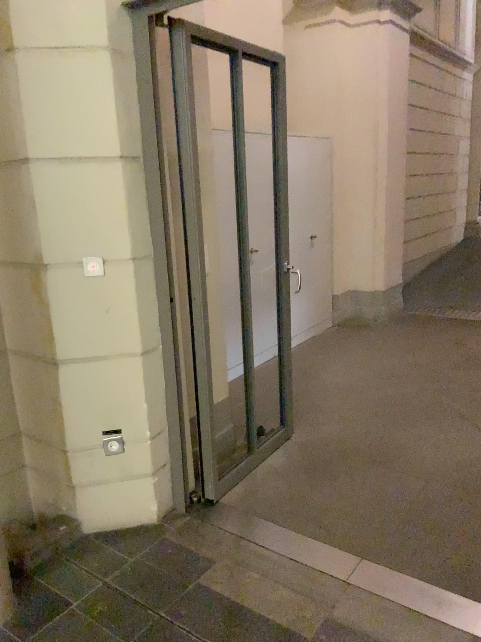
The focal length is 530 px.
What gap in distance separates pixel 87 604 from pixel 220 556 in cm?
54

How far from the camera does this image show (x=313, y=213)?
194 inches

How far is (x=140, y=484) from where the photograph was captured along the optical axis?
241cm

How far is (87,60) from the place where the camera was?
1972mm

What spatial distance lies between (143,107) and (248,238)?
4.15 ft

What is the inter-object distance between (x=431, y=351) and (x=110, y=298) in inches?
129

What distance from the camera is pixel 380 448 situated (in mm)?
3025

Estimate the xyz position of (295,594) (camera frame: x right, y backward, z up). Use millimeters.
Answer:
(202, -1991, -1024)

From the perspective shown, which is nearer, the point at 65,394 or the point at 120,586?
the point at 120,586

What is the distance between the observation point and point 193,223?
228cm

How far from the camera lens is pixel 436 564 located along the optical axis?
212 cm

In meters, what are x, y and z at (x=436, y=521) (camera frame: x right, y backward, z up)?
(0.86, -2.37, -0.90)

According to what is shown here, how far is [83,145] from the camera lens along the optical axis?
204cm

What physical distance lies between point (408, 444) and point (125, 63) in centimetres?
242

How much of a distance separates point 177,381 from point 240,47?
5.12 ft

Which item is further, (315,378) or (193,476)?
(315,378)

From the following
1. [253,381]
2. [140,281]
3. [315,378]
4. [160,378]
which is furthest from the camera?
[315,378]

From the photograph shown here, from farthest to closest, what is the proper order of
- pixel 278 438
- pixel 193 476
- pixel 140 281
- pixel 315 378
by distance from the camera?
1. pixel 315 378
2. pixel 278 438
3. pixel 193 476
4. pixel 140 281

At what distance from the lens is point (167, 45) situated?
2.11 metres

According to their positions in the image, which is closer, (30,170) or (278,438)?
(30,170)

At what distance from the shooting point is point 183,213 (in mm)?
2244

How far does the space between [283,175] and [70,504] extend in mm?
1923

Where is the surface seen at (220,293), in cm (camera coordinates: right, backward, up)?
(-11, -285, 14)
